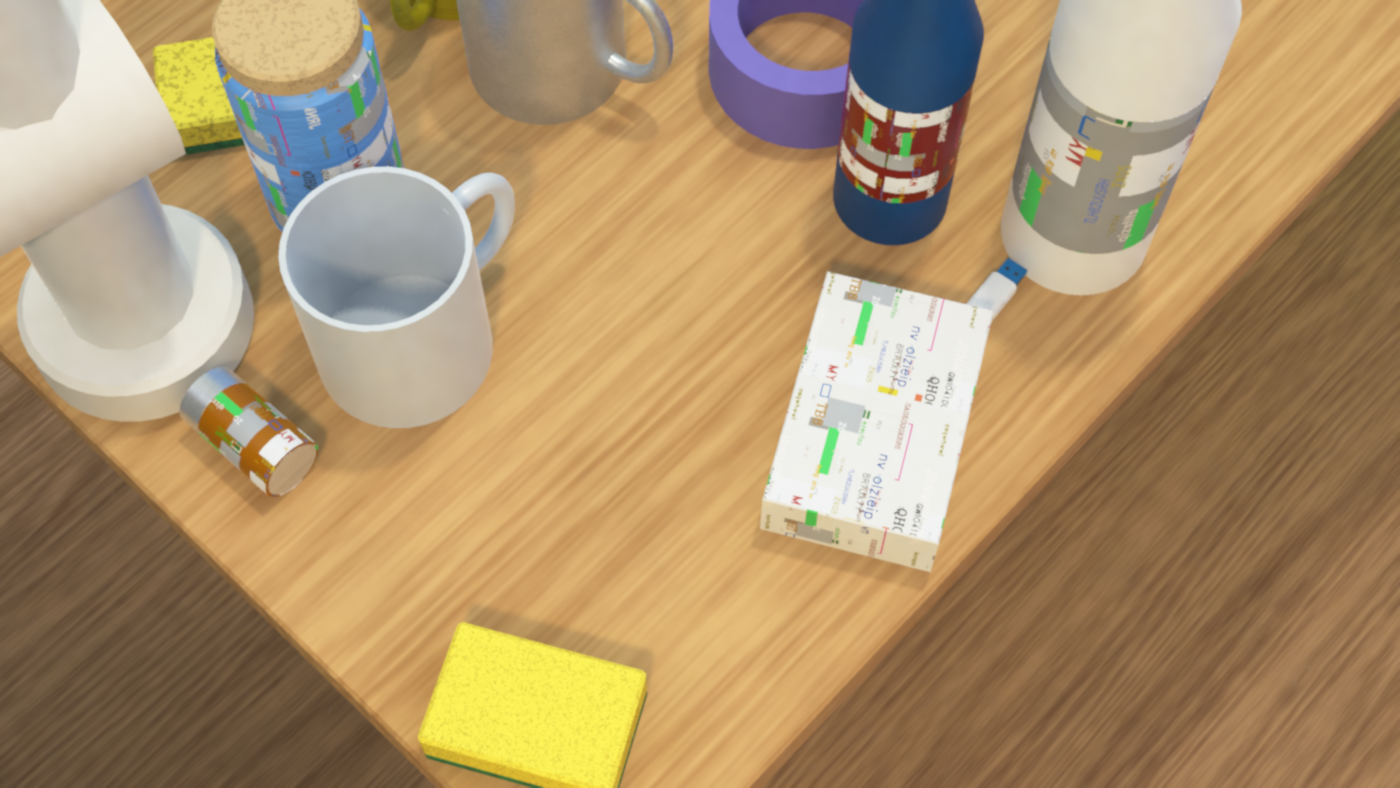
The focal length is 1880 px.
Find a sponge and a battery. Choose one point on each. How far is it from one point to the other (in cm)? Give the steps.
Sponge: at (532, 712), depth ≈ 82.5 cm
Battery: at (248, 431), depth ≈ 88.2 cm
Difference across the image ≈ 18.4 cm
Depth difference = 88.2 - 82.5 = 5.7 cm
Straight-line distance = √(difference across the image² + depth difference²) = √(18.4² + 5.7²) = 19.3 cm
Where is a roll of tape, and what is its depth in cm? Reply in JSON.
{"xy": [770, 86], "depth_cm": 95.4}
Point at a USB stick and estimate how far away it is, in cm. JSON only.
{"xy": [999, 287], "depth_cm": 94.5}
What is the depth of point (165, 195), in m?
0.981
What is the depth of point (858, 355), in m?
0.898
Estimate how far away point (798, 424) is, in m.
0.881
